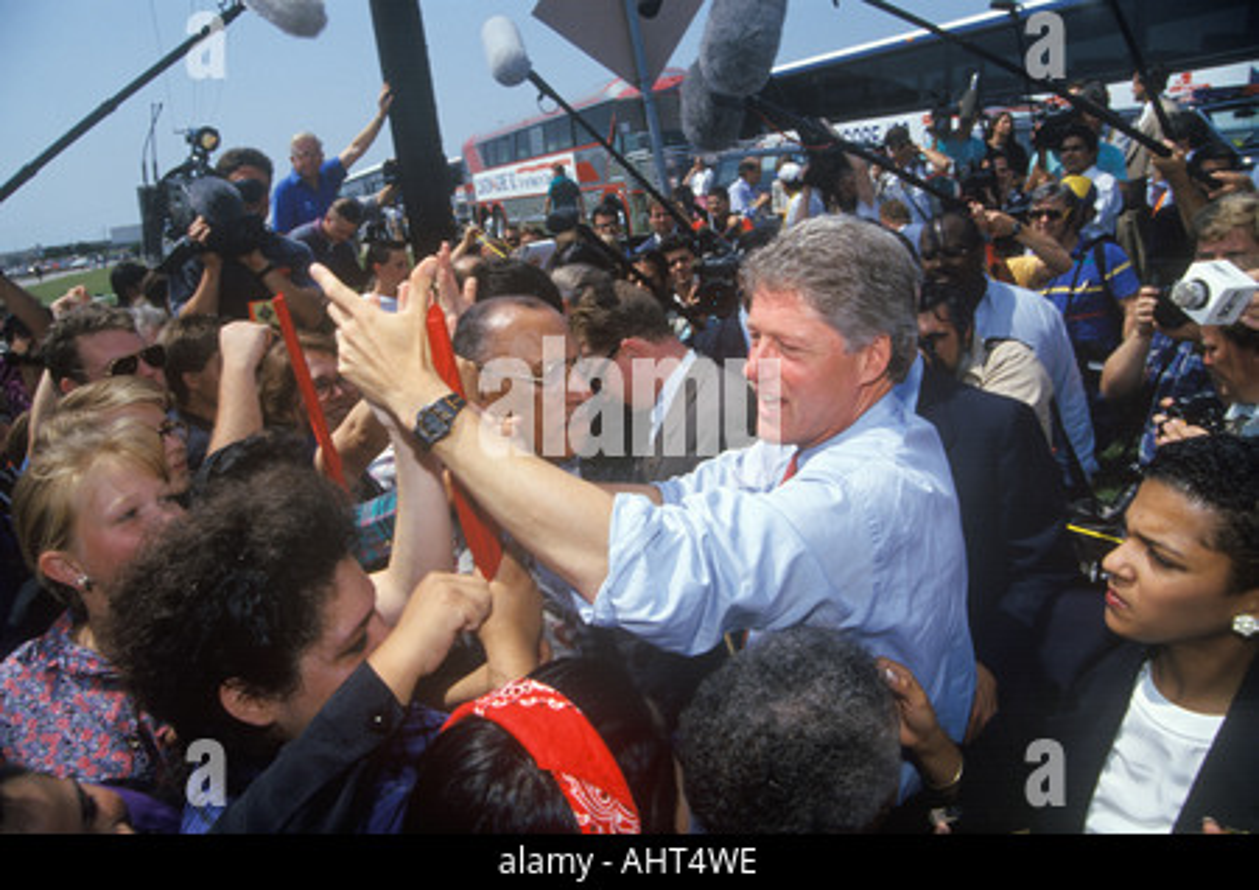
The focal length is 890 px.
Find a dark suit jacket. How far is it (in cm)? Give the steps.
Pixel: (1003, 521)
Edge pixels: (980, 390), (1036, 692)
Span in pixels = sqrt((1036 - 980)^2 + (692 - 390)^2) = 307 px
True span ≈ 56.8 cm
Depth = focal length * true span / span in pixels = 890 * 56.8 / 307 = 164.7 cm
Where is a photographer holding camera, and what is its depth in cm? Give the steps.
Pixel: (242, 250)
Edge pixels: (219, 160), (264, 320)
Span in pixels = sqrt((264 - 219)^2 + (320 - 160)^2) = 166 px
True span ≈ 43.1 cm
Depth = focal length * true span / span in pixels = 890 * 43.1 / 166 = 231.1 cm
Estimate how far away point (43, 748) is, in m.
1.303
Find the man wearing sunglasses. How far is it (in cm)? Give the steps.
Pixel: (1095, 174)
Edge pixels: (1072, 127), (1112, 236)
Span in pixels = sqrt((1112 - 1072)^2 + (236 - 127)^2) = 116 px
True span ≈ 50.4 cm
Depth = focal length * true span / span in pixels = 890 * 50.4 / 116 = 386.7 cm
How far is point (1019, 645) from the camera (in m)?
1.567
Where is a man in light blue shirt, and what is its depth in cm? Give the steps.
Pixel: (742, 502)
Edge pixels: (345, 373), (955, 513)
Span in pixels = sqrt((955 - 345)^2 + (513 - 373)^2) = 626 px
True span ≈ 75.7 cm
Depth = focal length * true span / span in pixels = 890 * 75.7 / 626 = 107.6 cm
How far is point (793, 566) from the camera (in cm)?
102.1
